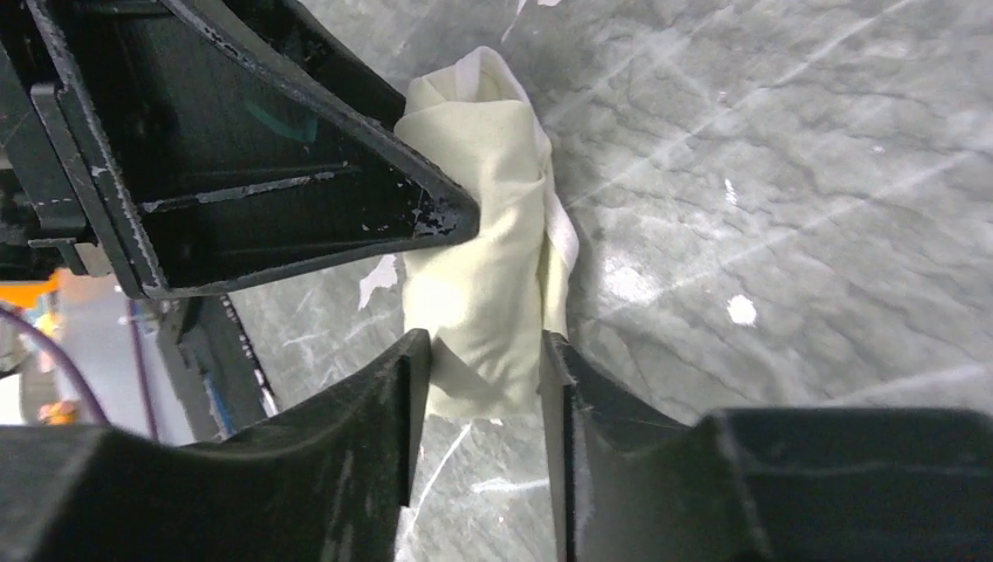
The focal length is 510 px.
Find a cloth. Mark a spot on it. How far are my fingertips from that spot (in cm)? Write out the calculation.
Where the fingertips would meet: at (486, 342), depth: about 14.9 cm
Cloth: at (487, 286), depth: about 14.2 cm
Ahead = object depth - fingertip depth = 14.2 - 14.9 = -0.7 cm
Right of the fingertips: about 0.1 cm
Down from the fingertips: about -1.7 cm
Straight-line distance = sqrt(ahead^2 + right^2 + down^2) = sqrt((-0.7)^2 + 0.1^2 + (-1.7)^2) = 1.8 cm
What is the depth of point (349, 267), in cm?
24.0
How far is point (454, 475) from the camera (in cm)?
19.9
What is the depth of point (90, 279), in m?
0.583
